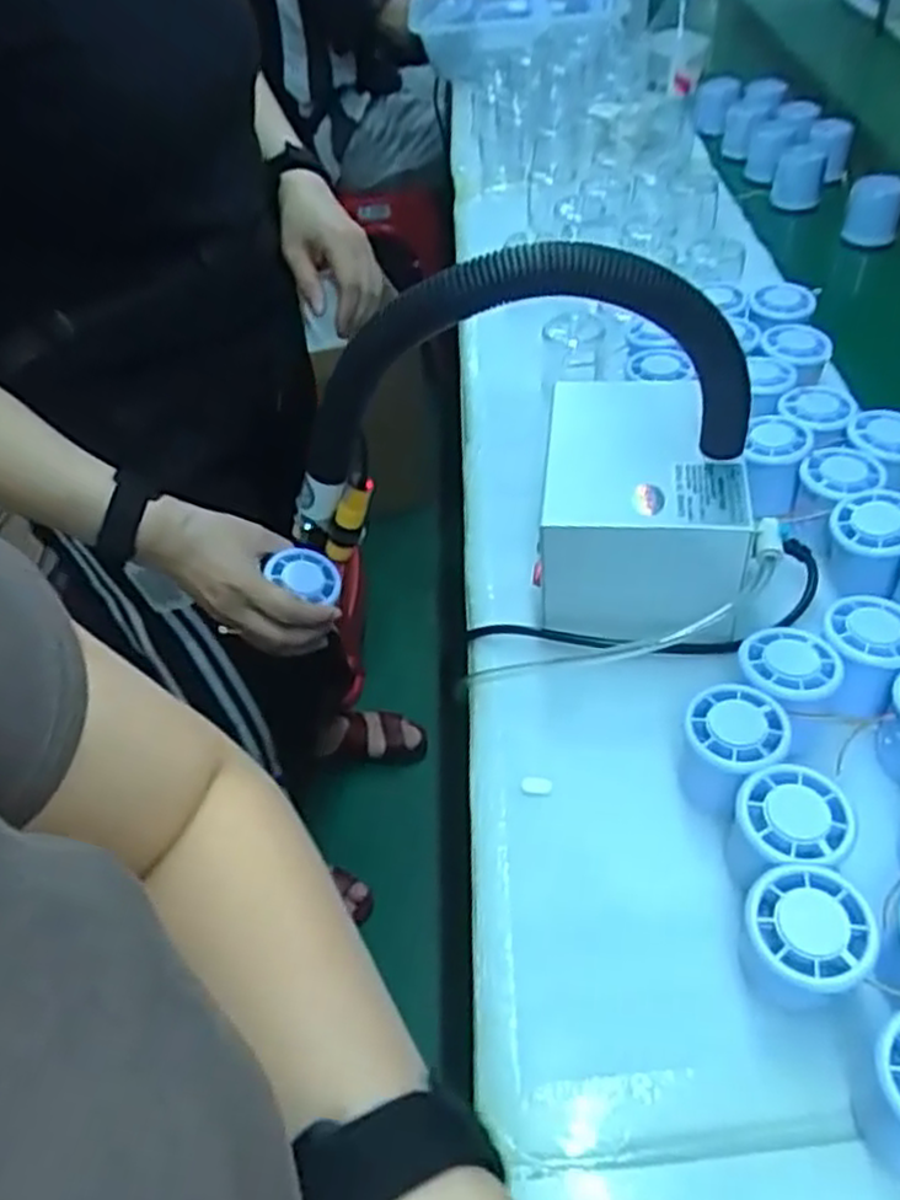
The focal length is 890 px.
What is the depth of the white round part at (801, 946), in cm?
42.0
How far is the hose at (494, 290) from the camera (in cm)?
52.4
